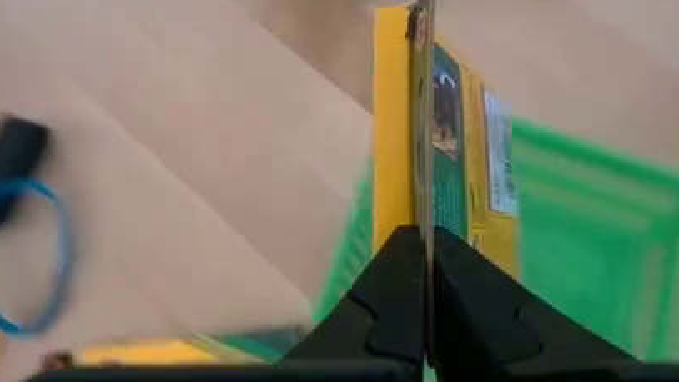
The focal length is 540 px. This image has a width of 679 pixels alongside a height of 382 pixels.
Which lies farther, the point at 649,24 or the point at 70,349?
the point at 649,24

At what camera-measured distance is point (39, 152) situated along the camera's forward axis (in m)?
0.278

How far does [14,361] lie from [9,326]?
0.052 feet

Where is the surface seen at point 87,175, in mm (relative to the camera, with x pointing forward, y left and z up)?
(283, 127, 8)

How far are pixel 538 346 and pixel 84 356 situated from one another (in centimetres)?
24.5

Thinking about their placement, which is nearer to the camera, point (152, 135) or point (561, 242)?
point (561, 242)

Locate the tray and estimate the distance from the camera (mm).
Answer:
(596, 246), 267 mm

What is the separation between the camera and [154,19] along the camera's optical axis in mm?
311

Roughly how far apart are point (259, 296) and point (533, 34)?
0.696ft

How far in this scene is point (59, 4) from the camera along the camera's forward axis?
314 mm

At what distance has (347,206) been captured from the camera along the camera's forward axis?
0.277m

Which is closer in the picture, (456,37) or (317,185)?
(317,185)

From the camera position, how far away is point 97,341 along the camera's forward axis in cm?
25.9

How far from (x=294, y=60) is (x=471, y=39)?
10.3 centimetres

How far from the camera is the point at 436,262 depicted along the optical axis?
87 millimetres

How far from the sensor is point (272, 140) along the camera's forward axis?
0.288 metres

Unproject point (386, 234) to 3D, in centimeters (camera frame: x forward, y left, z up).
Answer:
(10.8, -0.9, -0.9)

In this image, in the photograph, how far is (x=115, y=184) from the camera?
0.281 metres
